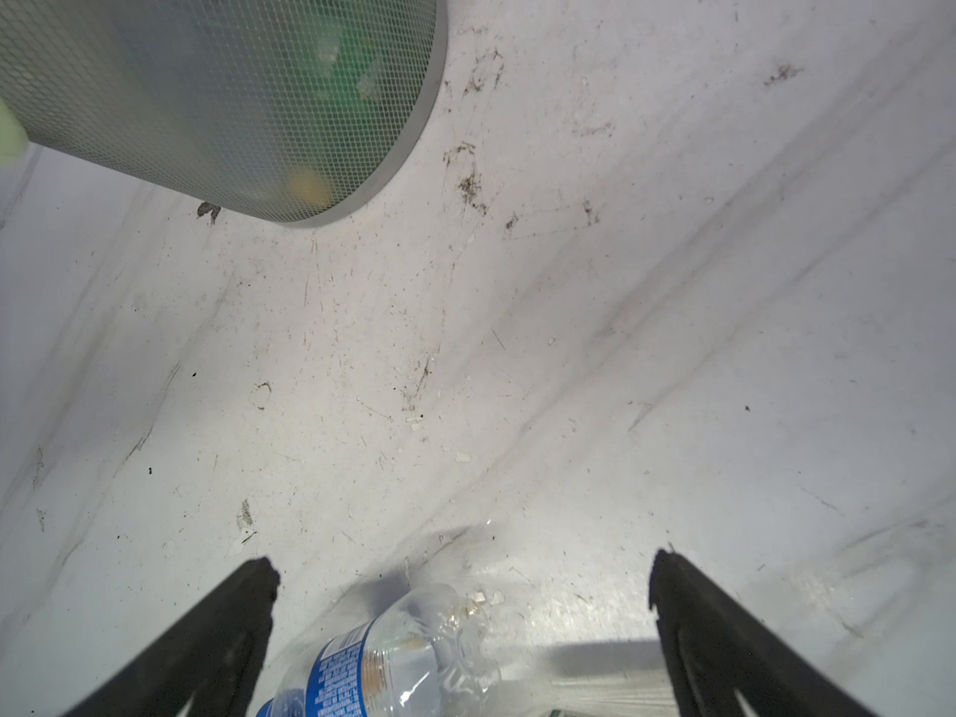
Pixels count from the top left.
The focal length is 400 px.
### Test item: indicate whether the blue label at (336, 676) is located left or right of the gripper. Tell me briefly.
Left, no doubt.

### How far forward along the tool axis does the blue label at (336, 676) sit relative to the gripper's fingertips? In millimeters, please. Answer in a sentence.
The blue label at (336, 676) is 50mm ahead.

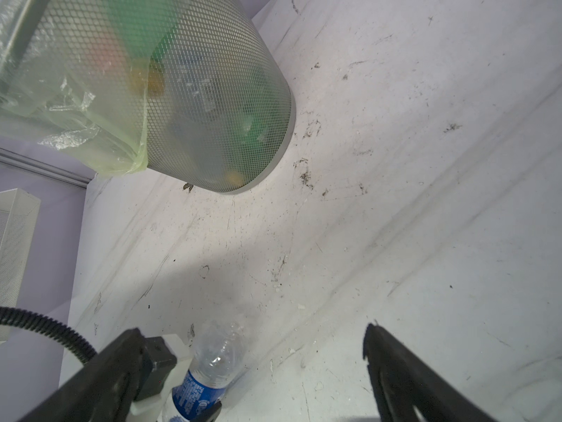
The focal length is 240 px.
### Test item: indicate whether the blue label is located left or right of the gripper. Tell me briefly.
Left, no doubt.

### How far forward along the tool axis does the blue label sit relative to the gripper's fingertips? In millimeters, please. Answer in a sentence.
The blue label is 76mm ahead.

